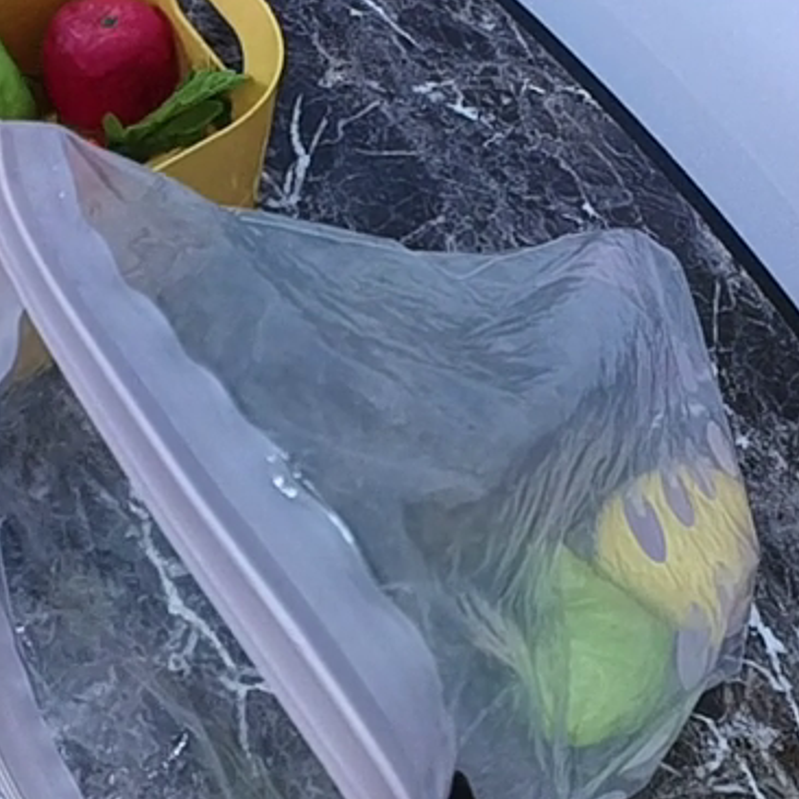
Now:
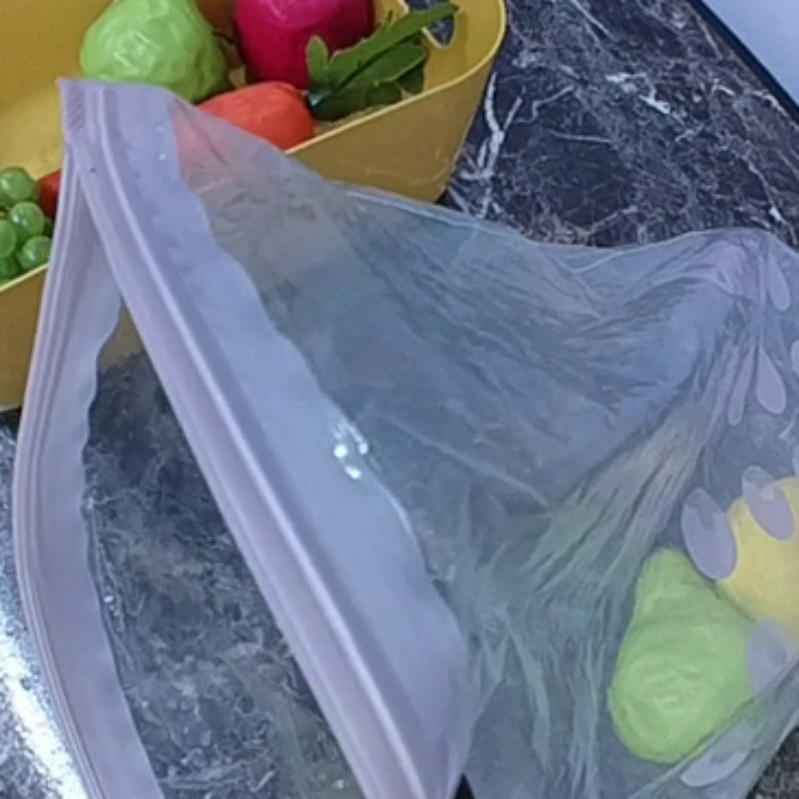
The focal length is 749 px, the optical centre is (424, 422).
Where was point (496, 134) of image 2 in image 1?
[302, 158]
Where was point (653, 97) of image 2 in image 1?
[461, 103]
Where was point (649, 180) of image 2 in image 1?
[456, 188]
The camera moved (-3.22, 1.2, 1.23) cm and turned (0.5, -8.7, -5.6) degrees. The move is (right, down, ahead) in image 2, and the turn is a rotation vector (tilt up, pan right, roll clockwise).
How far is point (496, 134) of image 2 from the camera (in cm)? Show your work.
Same point in image 1: (302, 158)
Lens distortion: too large to triangulate
Estimated depth: about 38.9 cm
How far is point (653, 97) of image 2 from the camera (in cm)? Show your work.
Same point in image 1: (461, 103)
Lens distortion: too large to triangulate
Estimated depth: about 40.7 cm
